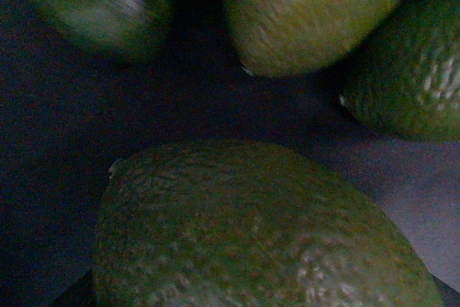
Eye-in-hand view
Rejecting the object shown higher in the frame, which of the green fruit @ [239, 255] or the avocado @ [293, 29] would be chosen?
the green fruit
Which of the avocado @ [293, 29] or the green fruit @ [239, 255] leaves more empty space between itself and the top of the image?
the green fruit
